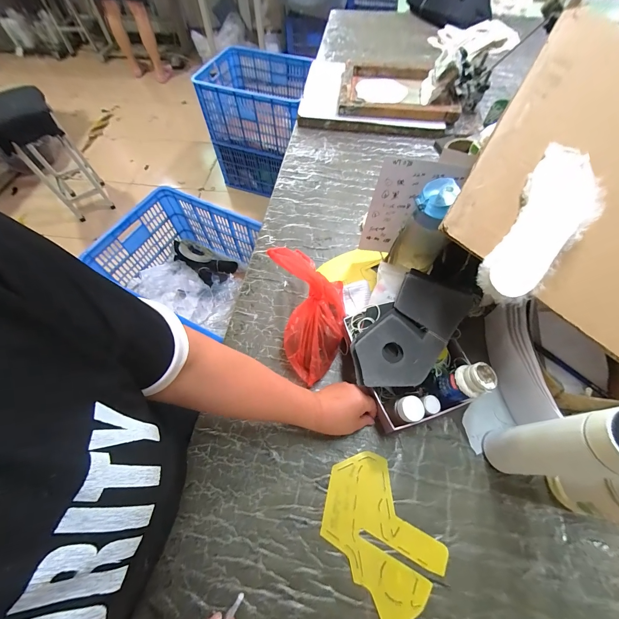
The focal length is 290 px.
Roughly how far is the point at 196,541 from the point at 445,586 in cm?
35.0

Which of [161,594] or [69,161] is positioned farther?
[69,161]

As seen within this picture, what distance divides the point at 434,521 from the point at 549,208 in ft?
1.55

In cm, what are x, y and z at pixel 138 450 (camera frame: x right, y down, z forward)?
(-13.9, 11.5, 23.3)

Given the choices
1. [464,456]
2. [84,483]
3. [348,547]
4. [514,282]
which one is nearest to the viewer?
[84,483]

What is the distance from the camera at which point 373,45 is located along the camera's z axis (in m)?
1.10

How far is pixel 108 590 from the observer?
0.681 ft

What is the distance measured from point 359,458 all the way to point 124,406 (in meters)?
0.36

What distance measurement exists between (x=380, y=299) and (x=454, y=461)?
0.29 meters

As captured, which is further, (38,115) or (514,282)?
(38,115)

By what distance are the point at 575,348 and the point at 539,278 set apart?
0.768 ft

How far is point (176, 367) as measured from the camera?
313 mm

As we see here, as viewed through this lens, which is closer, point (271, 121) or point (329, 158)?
point (329, 158)

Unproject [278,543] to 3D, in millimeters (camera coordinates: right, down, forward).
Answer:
(-45, 337, 412)

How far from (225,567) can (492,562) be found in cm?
37.4

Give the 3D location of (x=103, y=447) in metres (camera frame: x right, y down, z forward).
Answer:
(-0.150, 0.100, 0.208)

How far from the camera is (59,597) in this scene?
0.18 m

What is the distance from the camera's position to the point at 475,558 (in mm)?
404

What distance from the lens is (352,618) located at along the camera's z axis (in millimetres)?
375

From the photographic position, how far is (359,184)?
30.38 inches

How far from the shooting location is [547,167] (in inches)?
15.79

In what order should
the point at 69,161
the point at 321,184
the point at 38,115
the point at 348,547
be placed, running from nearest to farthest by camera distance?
the point at 348,547 → the point at 321,184 → the point at 38,115 → the point at 69,161

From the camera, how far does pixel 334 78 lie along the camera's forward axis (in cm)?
104.3
